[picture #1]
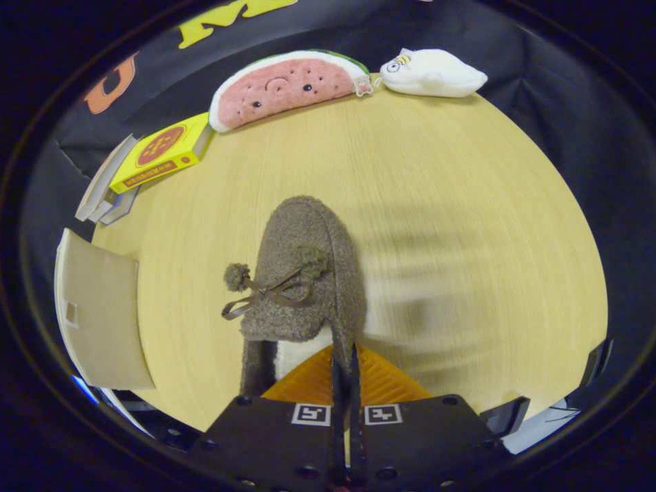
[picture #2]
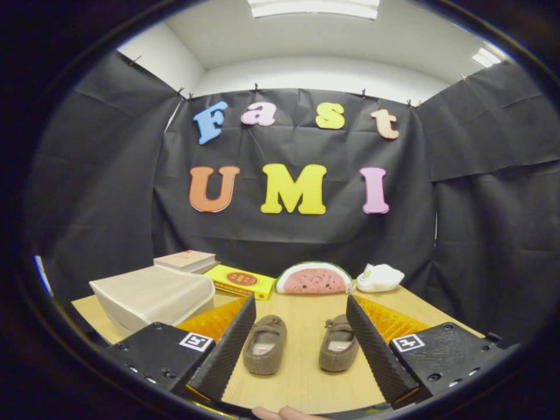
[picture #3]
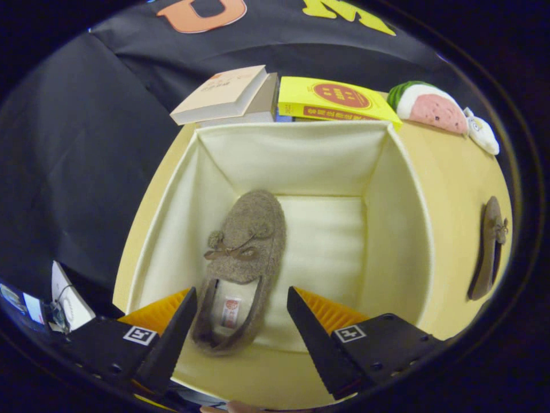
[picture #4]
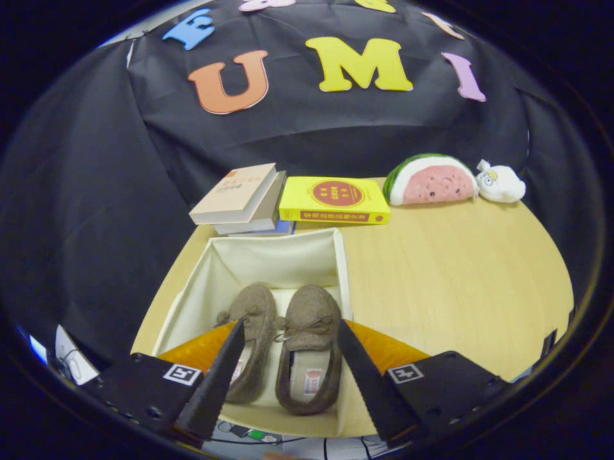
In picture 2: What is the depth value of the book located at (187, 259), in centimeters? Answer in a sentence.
The camera is separated from the book located at (187, 259) by 71.3 centimetres.

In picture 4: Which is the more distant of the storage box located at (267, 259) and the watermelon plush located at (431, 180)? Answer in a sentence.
Comparing the storage box located at (267, 259) with the watermelon plush located at (431, 180), the object at greater depth is the watermelon plush.

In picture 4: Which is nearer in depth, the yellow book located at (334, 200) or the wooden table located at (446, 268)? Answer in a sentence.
Of the yellow book located at (334, 200) and the wooden table located at (446, 268), the one in front from the camera's view is the wooden table.

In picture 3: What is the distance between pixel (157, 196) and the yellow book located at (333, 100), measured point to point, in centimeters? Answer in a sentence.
The yellow book located at (333, 100) lies at a distance from pixel (157, 196) of about 44.4 centimetres.

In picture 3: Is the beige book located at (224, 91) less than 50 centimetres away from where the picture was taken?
Yes

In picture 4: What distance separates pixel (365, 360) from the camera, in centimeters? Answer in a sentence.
From the lens, pixel (365, 360) is about 8.0 centimetres away.

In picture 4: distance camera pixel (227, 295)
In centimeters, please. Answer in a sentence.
The distance between the lens and pixel (227, 295) is 30.5 centimetres.

